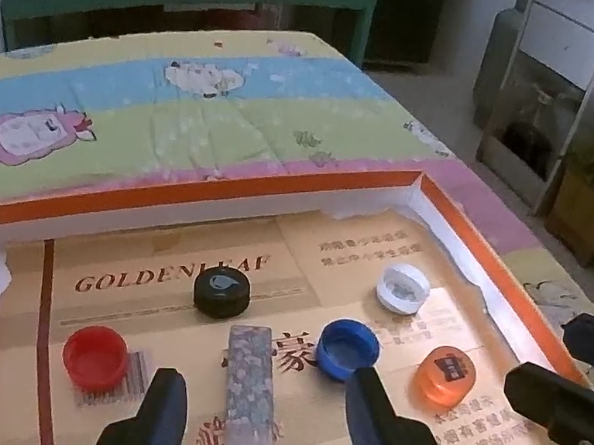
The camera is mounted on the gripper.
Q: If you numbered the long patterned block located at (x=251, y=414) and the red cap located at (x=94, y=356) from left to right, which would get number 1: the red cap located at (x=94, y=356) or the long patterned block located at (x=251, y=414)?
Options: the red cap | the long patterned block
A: the red cap
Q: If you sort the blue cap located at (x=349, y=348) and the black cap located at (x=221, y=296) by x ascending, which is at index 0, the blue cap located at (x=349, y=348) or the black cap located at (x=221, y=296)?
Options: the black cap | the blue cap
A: the black cap
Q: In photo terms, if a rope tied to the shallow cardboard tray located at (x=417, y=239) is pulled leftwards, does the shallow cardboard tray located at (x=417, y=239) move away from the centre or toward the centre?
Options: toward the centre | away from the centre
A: toward the centre
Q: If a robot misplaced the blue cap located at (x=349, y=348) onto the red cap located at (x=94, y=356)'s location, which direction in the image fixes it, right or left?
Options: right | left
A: right
